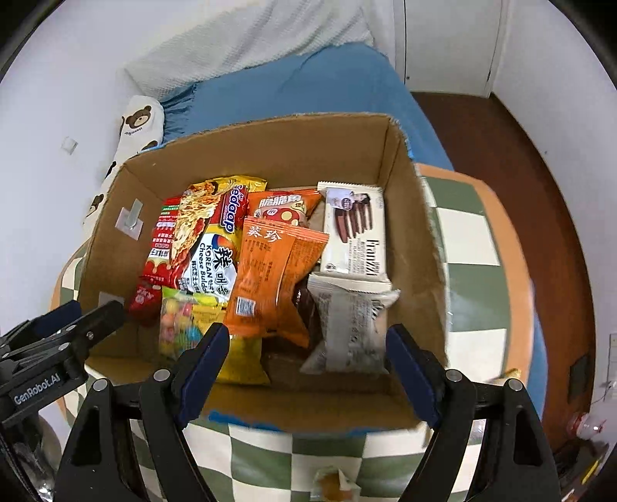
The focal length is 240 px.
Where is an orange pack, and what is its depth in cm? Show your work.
Location: (279, 253)
Endpoints: (265, 335), (286, 224)
Span in the image = √((286 - 265)² + (335 - 224)²) = 113 px
Real span ≈ 10.4 cm
Depth = focal length · real span / span in the image = 240 · 10.4 / 113 = 22.1 cm
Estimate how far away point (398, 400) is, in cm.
16.6
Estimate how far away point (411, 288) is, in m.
0.177
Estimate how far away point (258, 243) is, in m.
0.213
